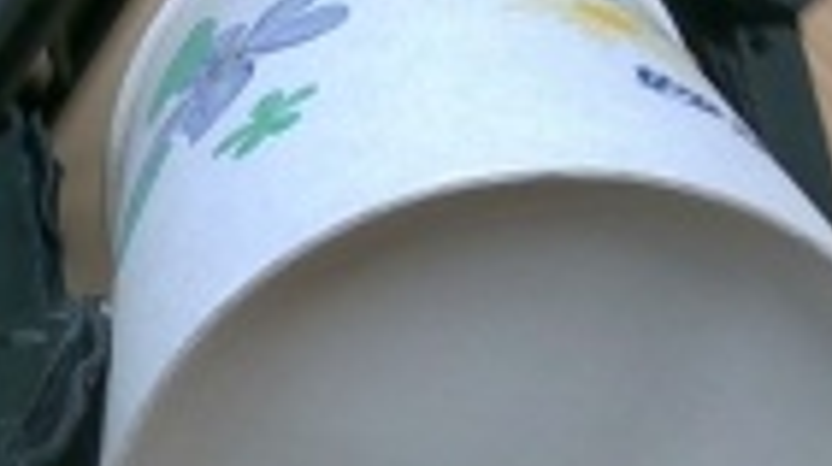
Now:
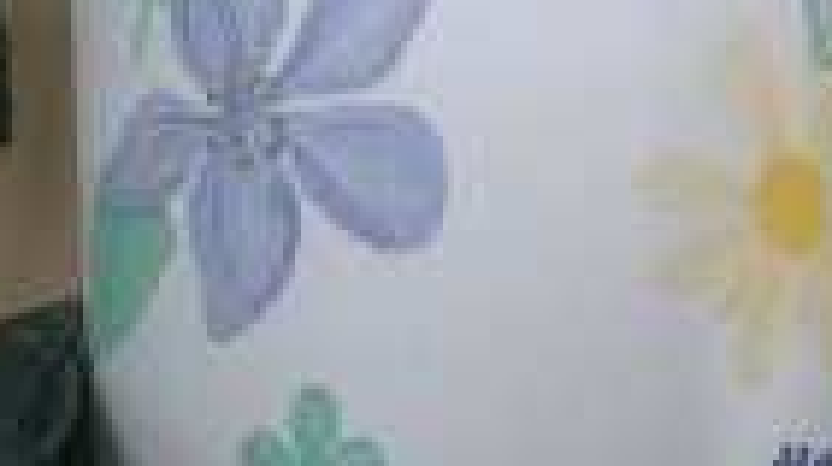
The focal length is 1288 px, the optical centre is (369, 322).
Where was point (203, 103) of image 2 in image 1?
moved
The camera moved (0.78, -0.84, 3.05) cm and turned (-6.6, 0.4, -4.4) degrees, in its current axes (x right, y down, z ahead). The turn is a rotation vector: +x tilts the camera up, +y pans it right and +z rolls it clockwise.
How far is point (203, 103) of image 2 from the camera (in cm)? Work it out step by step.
Same point in image 1: it moved, so can't triangulate
Depth ≈ 7.6 cm
